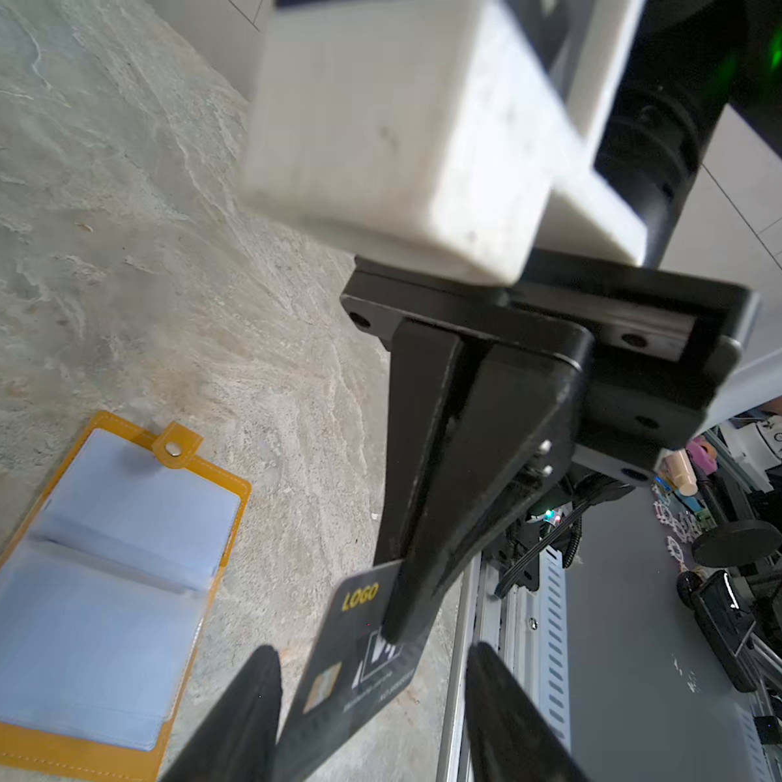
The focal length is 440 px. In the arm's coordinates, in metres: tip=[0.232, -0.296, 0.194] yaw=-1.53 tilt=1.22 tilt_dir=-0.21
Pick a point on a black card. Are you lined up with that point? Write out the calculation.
Black card: at (361, 669)
Where the gripper would land, going straight down: (337, 679)
Offset right in the image ~ 0.010 m
Offset up in the image ~ 0.004 m
Image right, in the arm's axes = (cos(yaw), sin(yaw)) = (cos(-1.53), sin(-1.53)) = (0.041, -0.999)
Image up, in the arm's axes = (-sin(yaw), cos(yaw)) = (0.999, 0.041)
Move = offset right * image right + offset up * image up = 0.010 * (0.041, -0.999) + 0.004 * (0.999, 0.041) = (0.004, -0.010) m
Target = tip + move = (0.232, -0.296) + (0.004, -0.010) = (0.236, -0.306) m
Length of the move = sqrt(0.004**2 + (-0.010)**2) = 0.011 m
Lined up (within 0.02 m)? 0.011 < 0.02, so yes
